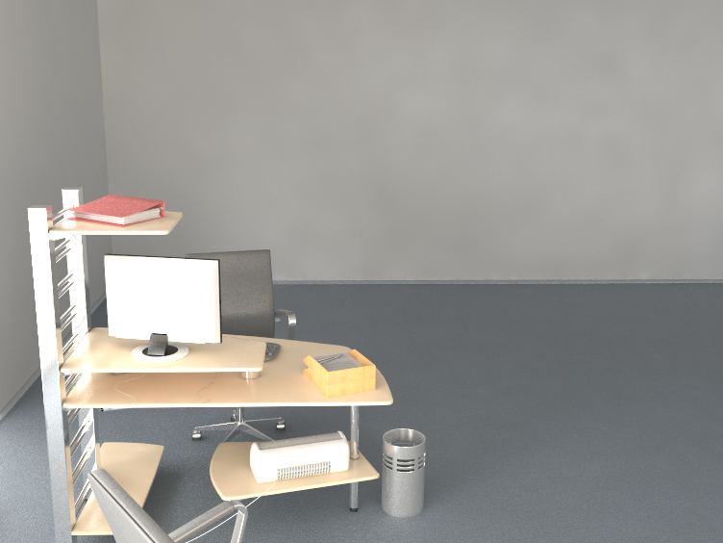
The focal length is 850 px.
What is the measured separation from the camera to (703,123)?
8.04m

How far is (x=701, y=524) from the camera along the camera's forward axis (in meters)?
4.11

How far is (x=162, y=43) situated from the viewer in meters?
7.60

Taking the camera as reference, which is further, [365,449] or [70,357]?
[365,449]

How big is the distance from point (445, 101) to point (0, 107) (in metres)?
4.05

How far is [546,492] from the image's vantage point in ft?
14.4

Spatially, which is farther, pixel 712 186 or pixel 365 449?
pixel 712 186

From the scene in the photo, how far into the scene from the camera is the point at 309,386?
379cm

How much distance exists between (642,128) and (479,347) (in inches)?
118

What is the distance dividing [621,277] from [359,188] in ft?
8.96

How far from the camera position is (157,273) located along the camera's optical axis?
12.0 feet

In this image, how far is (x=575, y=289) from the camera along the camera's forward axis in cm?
813

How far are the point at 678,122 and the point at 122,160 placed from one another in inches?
205

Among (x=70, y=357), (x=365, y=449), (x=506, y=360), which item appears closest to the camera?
(x=70, y=357)

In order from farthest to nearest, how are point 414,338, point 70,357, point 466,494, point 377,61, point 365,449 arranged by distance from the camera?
point 377,61, point 414,338, point 365,449, point 466,494, point 70,357

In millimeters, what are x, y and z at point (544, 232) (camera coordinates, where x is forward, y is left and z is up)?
(8227, -1764, 376)

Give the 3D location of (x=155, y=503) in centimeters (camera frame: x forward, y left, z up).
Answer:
(423, 102, -114)

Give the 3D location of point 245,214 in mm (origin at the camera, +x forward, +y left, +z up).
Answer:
(8025, 1093, 540)

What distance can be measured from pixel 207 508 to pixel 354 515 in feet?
2.37

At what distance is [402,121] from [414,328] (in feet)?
6.85

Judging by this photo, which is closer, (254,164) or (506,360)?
(506,360)

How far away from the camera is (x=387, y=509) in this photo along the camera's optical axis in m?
4.15

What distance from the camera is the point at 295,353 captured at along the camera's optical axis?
4.20 metres
